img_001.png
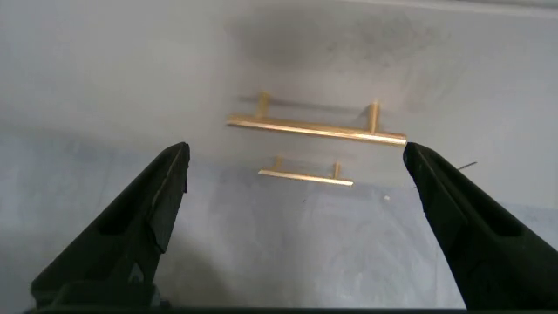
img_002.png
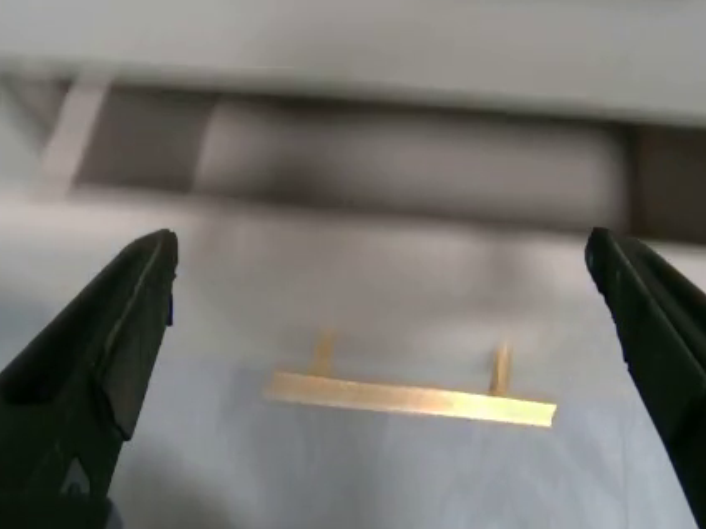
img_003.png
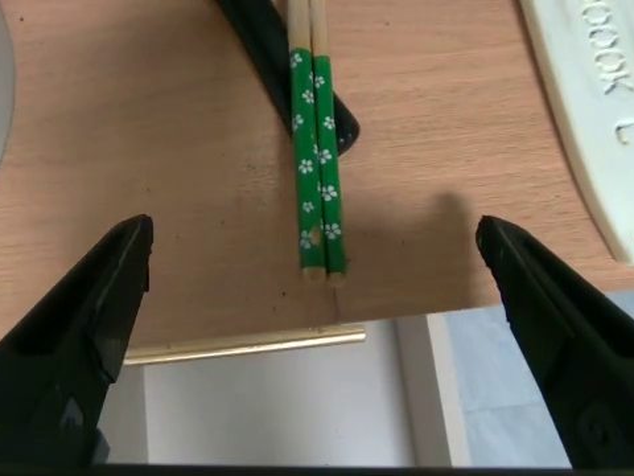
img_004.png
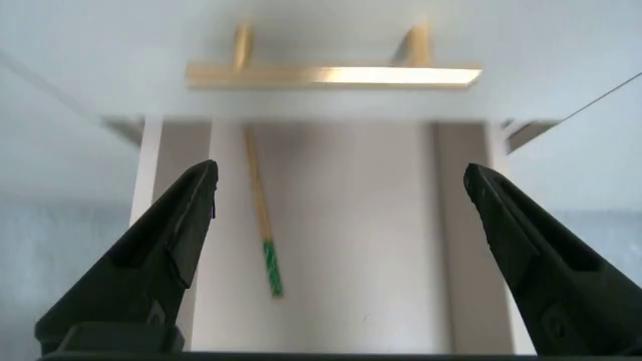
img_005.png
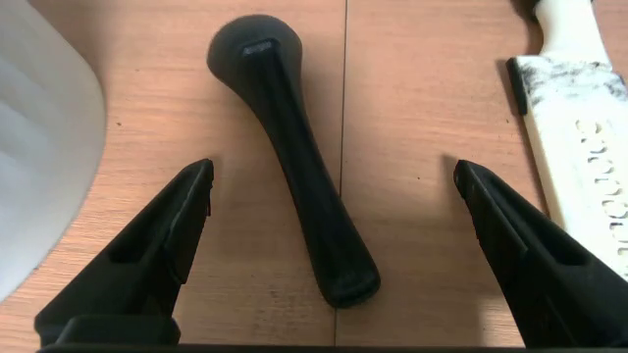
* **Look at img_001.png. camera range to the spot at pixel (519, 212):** 22.4 inches.
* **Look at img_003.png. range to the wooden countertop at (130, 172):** 5.8 inches.
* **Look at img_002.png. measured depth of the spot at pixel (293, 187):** 15.3 inches.
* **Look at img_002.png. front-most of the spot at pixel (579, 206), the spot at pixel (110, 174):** The spot at pixel (110, 174).
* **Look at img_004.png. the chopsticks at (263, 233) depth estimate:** 17.0 inches.
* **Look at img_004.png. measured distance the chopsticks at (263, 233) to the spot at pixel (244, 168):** 3.6 inches.
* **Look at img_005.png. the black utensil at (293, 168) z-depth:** 5.2 inches.
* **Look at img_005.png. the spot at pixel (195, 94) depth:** 6.2 inches.
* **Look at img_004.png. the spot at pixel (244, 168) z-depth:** 17.7 inches.
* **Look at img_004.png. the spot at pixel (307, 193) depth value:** 17.4 inches.
